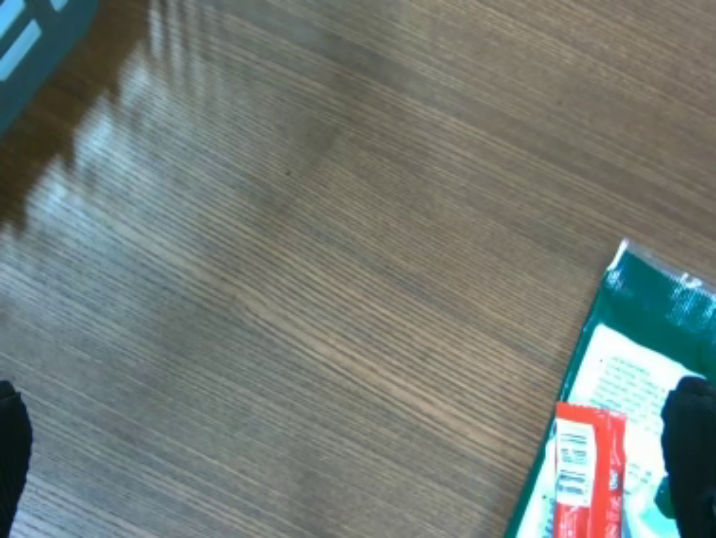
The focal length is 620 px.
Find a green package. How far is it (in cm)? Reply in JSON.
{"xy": [671, 330], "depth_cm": 29.3}
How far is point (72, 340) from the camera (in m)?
0.268
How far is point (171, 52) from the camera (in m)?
0.309
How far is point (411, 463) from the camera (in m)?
0.268
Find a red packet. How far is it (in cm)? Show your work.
Pixel: (590, 430)
Edges: (555, 470), (624, 470)
Size in pixels = 624 − 555 = 69 px
True size ≈ 3.1 cm
Distance from the camera = focal length × true size ÷ size in pixels = 620 × 3.1 ÷ 69 = 27.9 cm
